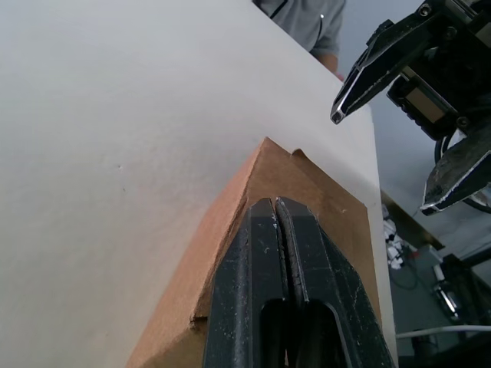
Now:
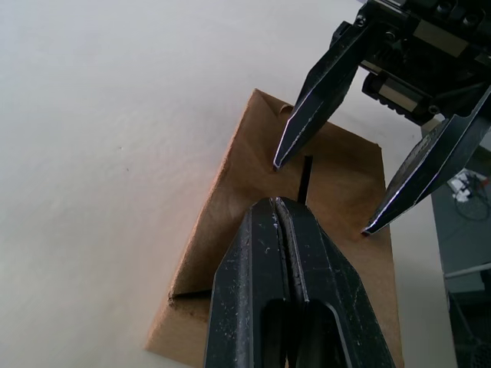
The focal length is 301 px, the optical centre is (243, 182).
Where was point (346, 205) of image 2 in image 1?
hidden
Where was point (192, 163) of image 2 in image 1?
[186, 194]
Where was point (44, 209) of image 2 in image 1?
[36, 216]
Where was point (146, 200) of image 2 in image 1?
[140, 224]
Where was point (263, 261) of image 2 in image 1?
on the gripper
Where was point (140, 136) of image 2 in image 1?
[140, 159]
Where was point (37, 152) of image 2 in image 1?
[36, 155]
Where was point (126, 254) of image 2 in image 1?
[115, 276]
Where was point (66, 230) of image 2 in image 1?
[55, 242]
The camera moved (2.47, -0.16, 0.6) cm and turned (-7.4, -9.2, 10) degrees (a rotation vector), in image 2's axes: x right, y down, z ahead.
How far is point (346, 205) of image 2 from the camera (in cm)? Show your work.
Same point in image 1: hidden, so can't triangulate
Depth ≈ 11.5 cm
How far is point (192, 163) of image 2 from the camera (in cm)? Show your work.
Same point in image 1: (186, 194)
Lens distortion: small
Corrected for the turn = (186, 194) rotated by (7.4, 9.2, -10) degrees = (234, 161)
Shift in x = 234 - 192 = 42 px
Pixels from centre = 234 - 243 = -9 px
Depth = (focal length * move right - pixels from centre * move ahead) / shift = (301 * 2.47 - (-9) * 0.6) / 42 = (743.47 - (-5.4)) / 42 = 748.87 / 42 = 17.8 cm
